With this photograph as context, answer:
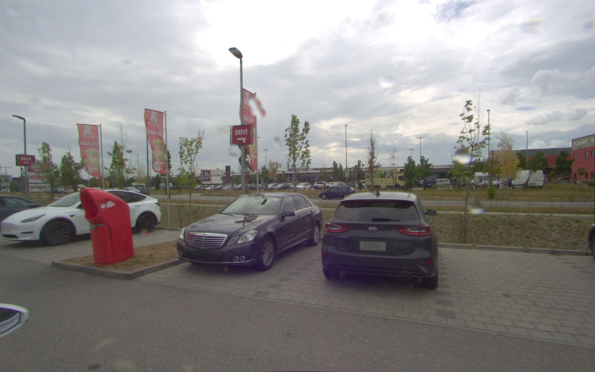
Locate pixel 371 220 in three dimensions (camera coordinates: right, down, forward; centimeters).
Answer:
(106, 39, 437)

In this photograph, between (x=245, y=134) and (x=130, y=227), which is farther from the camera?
(x=245, y=134)

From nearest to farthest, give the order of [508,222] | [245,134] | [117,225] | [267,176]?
[117,225] < [245,134] < [508,222] < [267,176]

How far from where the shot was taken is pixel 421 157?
58401mm

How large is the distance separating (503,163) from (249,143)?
3649 centimetres

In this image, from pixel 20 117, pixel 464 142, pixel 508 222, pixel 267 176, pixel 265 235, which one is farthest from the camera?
pixel 267 176

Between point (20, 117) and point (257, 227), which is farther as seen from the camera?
point (20, 117)

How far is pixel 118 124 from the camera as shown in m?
20.9

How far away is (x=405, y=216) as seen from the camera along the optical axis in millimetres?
4390

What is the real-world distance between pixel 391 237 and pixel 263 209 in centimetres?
516

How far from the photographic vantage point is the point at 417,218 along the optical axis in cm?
432

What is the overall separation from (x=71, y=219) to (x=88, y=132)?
1763 centimetres

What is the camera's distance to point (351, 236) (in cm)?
442

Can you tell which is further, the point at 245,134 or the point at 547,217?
the point at 547,217

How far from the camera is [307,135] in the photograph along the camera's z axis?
45.2ft

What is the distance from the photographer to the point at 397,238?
4192 mm

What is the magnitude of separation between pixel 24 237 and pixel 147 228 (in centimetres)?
358

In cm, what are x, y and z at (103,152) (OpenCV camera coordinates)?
(-1524, -298, 2392)

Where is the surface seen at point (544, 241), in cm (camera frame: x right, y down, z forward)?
(1007, 195, 1245)

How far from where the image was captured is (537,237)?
12743 millimetres

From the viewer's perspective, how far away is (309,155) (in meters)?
13.5

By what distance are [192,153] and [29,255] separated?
10.3 metres

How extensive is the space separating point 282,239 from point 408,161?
139 ft
